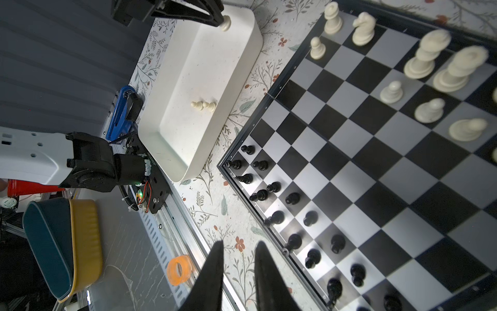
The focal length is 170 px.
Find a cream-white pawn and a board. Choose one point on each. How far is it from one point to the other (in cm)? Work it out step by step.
Cream-white pawn: at (428, 112), depth ≈ 13.9 cm
Board: at (397, 187), depth ≈ 15.2 cm
Offset across the image ≈ 6.0 cm
Depth offset = 15.2 - 13.9 = 1.3 cm
Distance = √(offset across the image² + depth offset²) = √(6.0² + 1.3²) = 6.1 cm
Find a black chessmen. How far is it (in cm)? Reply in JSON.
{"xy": [358, 271], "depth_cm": 15.9}
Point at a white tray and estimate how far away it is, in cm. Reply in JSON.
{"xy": [209, 57], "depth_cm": 32.7}
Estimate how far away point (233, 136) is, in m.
0.283
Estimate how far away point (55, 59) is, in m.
0.433
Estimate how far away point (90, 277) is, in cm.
46.1
